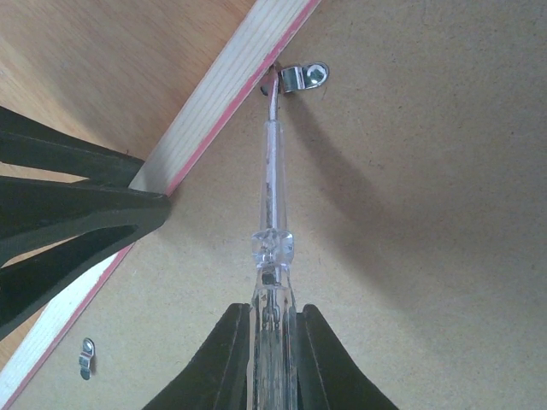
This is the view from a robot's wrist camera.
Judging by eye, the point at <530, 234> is 10.2 centimetres from the camera.
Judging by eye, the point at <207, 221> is 13.5 centimetres from the camera.
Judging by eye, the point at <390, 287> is 11.8 centimetres from the camera.
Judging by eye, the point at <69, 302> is 17.2 centimetres from the camera.
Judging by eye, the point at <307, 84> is 11.2 centimetres from the camera.
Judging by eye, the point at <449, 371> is 11.9 centimetres from the camera.
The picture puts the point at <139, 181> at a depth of 14.0 centimetres.
